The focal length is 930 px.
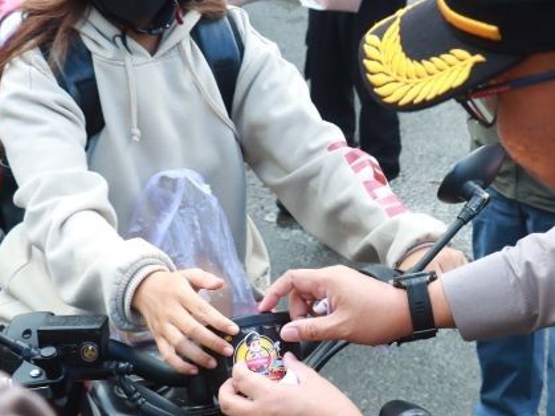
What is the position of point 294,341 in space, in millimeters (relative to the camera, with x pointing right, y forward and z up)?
(30, 1611, -231)

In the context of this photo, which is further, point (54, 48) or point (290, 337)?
point (54, 48)

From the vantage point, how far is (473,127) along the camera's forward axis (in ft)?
9.74

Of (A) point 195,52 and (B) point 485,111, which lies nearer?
(B) point 485,111

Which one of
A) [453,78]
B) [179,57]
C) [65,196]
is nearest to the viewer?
[453,78]

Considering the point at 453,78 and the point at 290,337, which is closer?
the point at 453,78

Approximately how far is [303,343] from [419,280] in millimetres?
261

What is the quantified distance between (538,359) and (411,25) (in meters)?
1.95

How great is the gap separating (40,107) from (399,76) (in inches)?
39.0

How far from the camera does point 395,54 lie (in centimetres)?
136

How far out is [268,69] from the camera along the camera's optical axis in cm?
229

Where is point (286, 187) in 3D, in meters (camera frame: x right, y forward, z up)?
(0.02, 2.25, 0.05)

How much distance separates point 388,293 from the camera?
172 centimetres

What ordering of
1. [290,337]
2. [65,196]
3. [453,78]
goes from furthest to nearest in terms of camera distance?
[65,196]
[290,337]
[453,78]

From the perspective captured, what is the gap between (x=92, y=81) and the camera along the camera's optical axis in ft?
6.99

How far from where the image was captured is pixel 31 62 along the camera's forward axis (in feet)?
6.89

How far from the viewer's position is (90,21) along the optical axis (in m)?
2.19

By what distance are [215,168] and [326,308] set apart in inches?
24.9

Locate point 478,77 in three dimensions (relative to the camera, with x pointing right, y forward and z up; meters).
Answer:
(0.26, 1.20, 0.17)

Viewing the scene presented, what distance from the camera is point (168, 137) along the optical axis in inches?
85.2

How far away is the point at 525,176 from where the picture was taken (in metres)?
2.74

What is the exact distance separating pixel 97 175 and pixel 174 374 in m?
0.57

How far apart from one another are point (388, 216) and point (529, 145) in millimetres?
756
